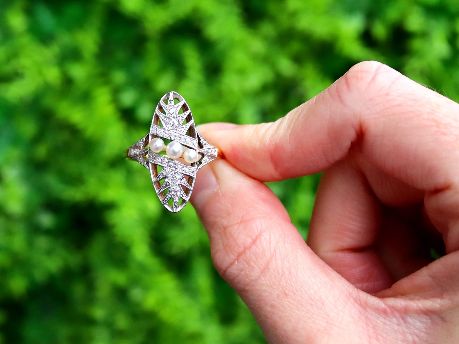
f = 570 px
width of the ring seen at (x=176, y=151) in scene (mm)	19
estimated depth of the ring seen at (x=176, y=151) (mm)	116
